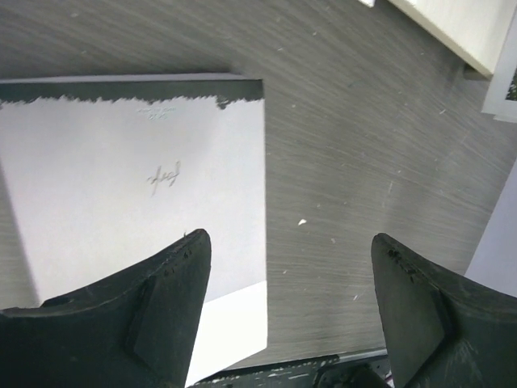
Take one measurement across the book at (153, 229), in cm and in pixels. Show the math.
True size ≈ 17.7 cm
Endpoints: (18, 233), (265, 227)
Size in pixels = sqrt((265 - 18)^2 + (233 - 227)^2) = 247 px
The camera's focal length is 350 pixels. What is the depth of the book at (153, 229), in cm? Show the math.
Depth = focal length * true size / size in pixels = 350 * 17.7 / 247 = 25.1 cm
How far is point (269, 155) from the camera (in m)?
0.347
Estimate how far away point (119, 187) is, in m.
0.234
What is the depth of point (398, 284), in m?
0.109
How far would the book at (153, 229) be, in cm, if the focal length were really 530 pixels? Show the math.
Depth = focal length * true size / size in pixels = 530 * 17.7 / 247 = 38.0 cm
